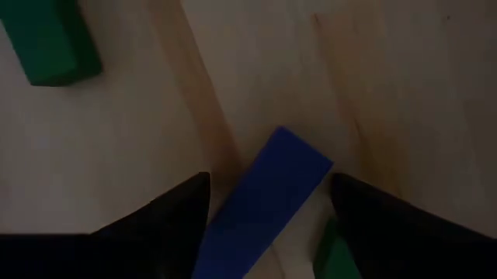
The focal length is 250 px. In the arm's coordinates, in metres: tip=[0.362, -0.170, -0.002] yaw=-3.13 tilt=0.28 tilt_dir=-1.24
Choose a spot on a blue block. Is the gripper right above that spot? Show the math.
Blue block: at (260, 205)
Spot straight below the gripper: (273, 185)
Offset right in the picture ≈ -0.005 m
Offset up in the picture ≈ -0.004 m
Picture right, in the arm's axes = (cos(yaw), sin(yaw)) = (cos(-3.13), sin(-3.13)) = (-1.000, -0.012)
Picture up, in the arm's axes = (-sin(yaw), cos(yaw)) = (0.012, -1.000)
Move = offset right · picture right + offset up · picture up = -0.005 · (-1.000, -0.012) + (-0.004) · (0.012, -1.000) = (0.005, 0.004) m
Goal = tip + move = (0.362, -0.170) + (0.005, 0.004) = (0.367, -0.166) m
Distance to move = √(0.005² + 0.004²) = 0.006 m
Lined up (within 0.02 m)? 0.006 < 0.02, so yes
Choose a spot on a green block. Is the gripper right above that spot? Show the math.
Green block: at (50, 46)
Spot straight below the gripper: (273, 185)
Offset right in the picture ≈ -0.085 m
Offset up in the picture ≈ 0.057 m
Picture right, in the arm's axes = (cos(yaw), sin(yaw)) = (cos(-3.13), sin(-3.13)) = (-1.000, -0.012)
Picture up, in the arm's axes = (-sin(yaw), cos(yaw)) = (0.012, -1.000)
Move = offset right · picture right + offset up · picture up = -0.085 · (-1.000, -0.012) + 0.057 · (0.012, -1.000) = (0.086, -0.056) m
Goal = tip + move = (0.362, -0.170) + (0.086, -0.056) = (0.448, -0.226) m
Distance to move = √(0.086² + (-0.056)²) = 0.103 m
Lined up (within 0.02 m)? 0.103 ≥ 0.02, so no
